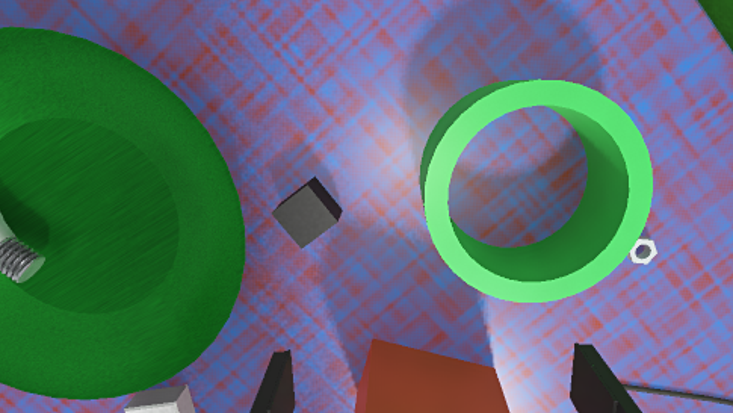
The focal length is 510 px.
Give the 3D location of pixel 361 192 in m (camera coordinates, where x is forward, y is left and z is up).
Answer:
(0.262, 0.002, 0.007)

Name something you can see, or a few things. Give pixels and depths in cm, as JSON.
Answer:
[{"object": "plate", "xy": [79, 203], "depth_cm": 26.8}, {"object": "block", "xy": [307, 212], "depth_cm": 24.3}, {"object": "nut", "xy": [646, 253], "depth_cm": 25.7}]

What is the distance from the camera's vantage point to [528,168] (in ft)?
0.833

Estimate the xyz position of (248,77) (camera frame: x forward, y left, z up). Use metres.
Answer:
(0.252, 0.057, 0.062)

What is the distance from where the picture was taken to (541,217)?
0.260 metres

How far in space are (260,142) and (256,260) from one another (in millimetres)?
63

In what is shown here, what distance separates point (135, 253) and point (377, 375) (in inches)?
5.55

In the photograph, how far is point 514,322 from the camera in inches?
10.81

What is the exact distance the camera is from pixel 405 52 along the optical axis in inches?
9.62

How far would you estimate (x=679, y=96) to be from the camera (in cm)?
24.1

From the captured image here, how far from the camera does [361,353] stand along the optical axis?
28.4 centimetres

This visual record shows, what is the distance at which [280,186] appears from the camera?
26.4cm

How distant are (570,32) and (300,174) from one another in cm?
14.9

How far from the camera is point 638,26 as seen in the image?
0.235 metres
